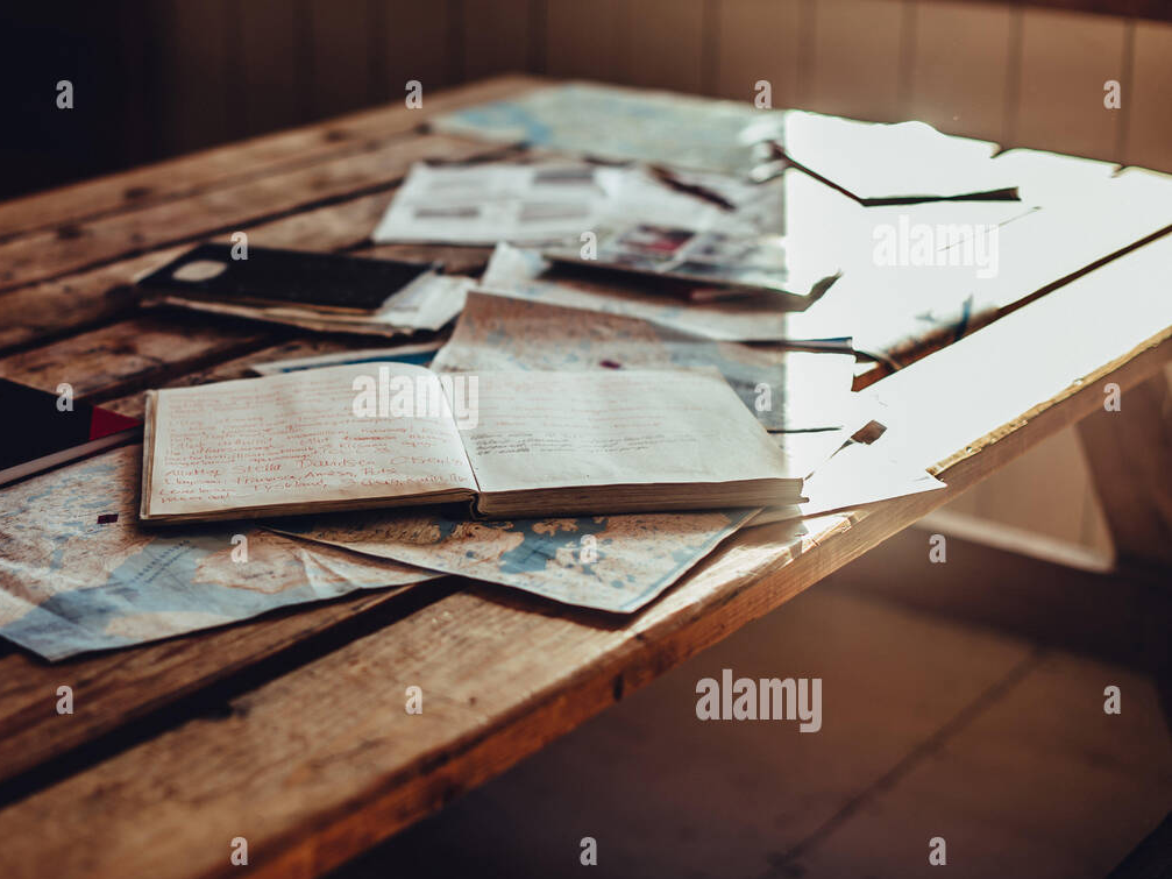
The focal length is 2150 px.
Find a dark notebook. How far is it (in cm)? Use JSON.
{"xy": [283, 277], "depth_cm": 169.1}
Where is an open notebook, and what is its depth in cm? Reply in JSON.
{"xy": [455, 444], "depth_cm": 138.1}
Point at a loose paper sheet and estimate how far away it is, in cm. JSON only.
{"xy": [111, 564], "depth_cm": 128.6}
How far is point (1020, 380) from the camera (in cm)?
153.1
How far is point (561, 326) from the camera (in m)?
1.602
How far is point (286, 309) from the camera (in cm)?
164.8
